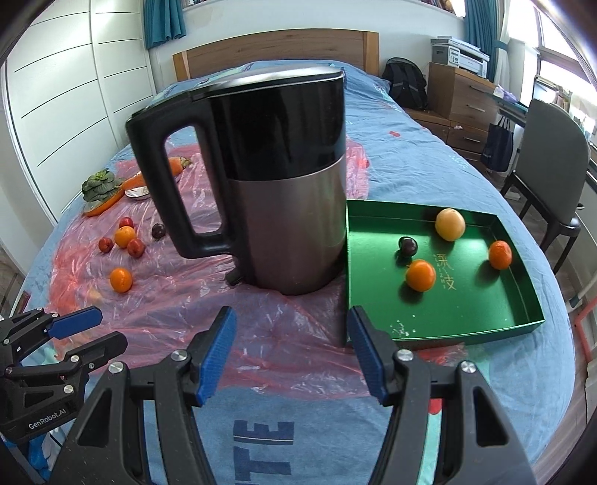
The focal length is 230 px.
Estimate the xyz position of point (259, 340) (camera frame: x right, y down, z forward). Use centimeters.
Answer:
(-3.3, 9.6, 22.9)

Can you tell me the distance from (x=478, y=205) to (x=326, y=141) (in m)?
0.407

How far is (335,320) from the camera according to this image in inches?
9.53

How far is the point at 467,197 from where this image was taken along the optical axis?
37.1 cm

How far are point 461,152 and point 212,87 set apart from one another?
1.884 meters

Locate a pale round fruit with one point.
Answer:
(450, 224)

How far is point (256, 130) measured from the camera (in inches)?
5.55

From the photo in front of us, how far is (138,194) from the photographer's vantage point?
1.578 ft

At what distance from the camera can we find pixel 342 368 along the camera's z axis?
197mm

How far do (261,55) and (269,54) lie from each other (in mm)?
61

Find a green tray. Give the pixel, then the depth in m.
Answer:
[466, 317], 0.216 m

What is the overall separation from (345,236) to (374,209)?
3.75 inches

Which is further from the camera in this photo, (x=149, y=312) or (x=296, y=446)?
(x=149, y=312)

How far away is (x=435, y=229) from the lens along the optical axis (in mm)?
320

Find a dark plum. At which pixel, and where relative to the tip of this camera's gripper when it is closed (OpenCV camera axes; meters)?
(408, 247), offset (0.154, -0.041, 0.148)

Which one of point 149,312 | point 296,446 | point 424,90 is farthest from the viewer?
point 424,90

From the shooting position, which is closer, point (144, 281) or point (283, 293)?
point (283, 293)

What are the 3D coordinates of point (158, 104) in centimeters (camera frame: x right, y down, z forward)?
(-9.0, -9.8, 11.2)

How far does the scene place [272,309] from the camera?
248mm

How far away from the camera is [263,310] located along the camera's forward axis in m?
0.249

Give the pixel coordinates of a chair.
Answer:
[549,168]
